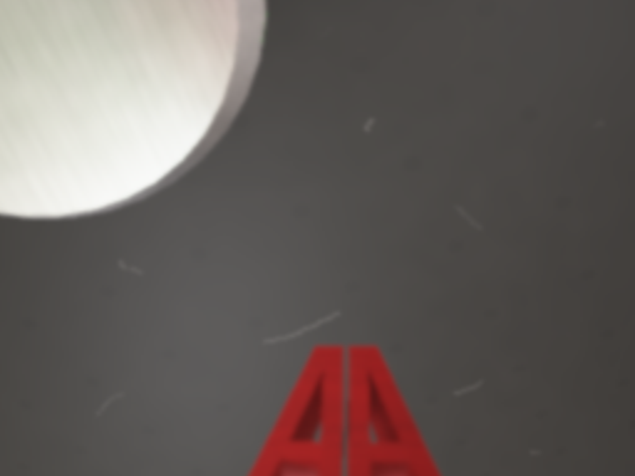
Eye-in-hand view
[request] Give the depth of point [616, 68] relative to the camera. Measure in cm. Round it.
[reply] Around 16 cm.
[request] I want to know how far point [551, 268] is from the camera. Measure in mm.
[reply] Approximately 195 mm.
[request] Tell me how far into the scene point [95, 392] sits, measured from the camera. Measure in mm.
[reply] Estimated at 223 mm.
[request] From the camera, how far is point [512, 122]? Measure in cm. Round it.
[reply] Somewhere near 16 cm.
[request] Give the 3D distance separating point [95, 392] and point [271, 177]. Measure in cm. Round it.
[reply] They're about 10 cm apart.
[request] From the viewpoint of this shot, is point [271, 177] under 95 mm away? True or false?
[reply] false
